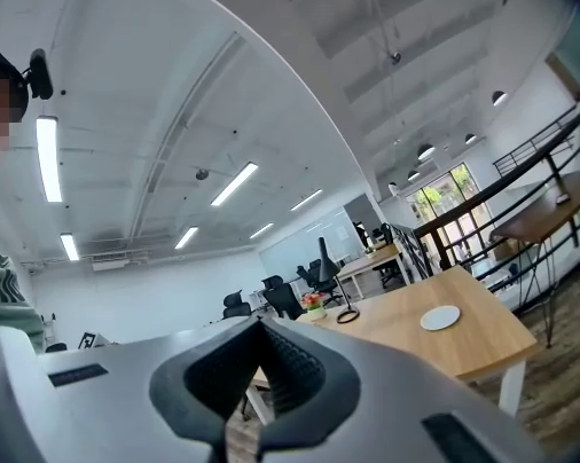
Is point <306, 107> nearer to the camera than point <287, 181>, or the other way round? Of point <287, 181> and point <306, 107>, nearest the camera position is point <306, 107>.
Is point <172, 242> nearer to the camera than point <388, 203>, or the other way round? Of point <388, 203> and point <172, 242>, nearest the camera position is point <172, 242>.
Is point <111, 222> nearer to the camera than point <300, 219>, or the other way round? Of point <300, 219> and point <111, 222>, nearest the camera position is point <111, 222>.
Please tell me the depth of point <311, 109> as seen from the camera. The estimated depth of point <311, 109> from the camera is 3.03 m.
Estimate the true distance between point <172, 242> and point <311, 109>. A string stretched from point <172, 242> to point <311, 109> would measure 5.14 m.
